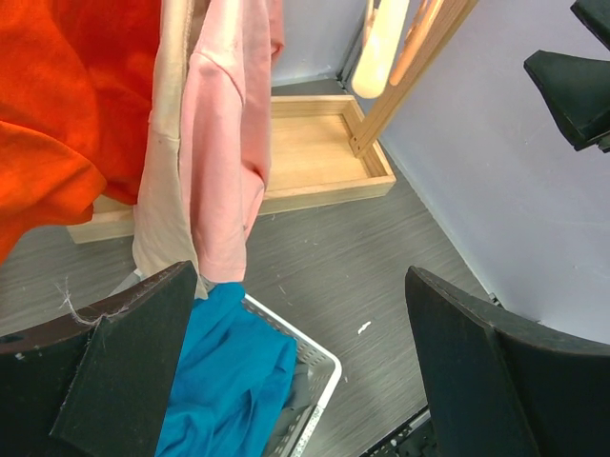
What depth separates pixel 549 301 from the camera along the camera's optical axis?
2.333 ft

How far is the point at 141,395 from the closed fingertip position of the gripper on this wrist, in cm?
7.0

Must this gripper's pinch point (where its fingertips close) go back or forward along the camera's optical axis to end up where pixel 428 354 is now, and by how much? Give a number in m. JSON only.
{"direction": "back", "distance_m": 0.027}

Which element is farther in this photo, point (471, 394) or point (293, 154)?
point (293, 154)

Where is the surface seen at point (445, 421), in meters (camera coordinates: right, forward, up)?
(0.041, 0.108, -0.056)

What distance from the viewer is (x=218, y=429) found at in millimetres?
386

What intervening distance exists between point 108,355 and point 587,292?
78.8cm

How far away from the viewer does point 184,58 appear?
0.760ft

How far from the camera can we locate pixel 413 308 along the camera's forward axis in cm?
14.1

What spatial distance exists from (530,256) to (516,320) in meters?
0.730

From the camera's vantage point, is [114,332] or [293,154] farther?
[293,154]

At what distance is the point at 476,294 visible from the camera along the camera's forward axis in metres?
0.732

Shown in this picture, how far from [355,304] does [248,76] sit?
1.398ft

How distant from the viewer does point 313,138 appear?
801mm

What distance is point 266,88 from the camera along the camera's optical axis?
375mm

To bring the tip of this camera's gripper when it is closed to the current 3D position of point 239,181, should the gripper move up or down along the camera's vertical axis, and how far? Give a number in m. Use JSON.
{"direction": "up", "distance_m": 0.056}

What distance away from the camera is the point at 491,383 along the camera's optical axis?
0.082 m

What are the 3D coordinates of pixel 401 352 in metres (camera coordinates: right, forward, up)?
(0.162, 0.625, -0.205)

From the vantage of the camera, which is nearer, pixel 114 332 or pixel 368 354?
pixel 114 332

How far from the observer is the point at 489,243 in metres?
0.778

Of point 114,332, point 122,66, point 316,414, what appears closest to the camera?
point 114,332

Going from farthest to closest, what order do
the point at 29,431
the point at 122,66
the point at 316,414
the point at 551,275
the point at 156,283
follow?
1. the point at 551,275
2. the point at 316,414
3. the point at 122,66
4. the point at 156,283
5. the point at 29,431

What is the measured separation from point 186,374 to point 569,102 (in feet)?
1.398

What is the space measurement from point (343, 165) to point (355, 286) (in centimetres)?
26.7

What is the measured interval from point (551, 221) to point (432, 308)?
26.48 inches

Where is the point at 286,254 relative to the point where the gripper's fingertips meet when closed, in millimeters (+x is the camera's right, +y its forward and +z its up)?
(-30, 503, -25)

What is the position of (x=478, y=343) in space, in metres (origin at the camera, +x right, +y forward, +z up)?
(0.041, 0.088, -0.027)
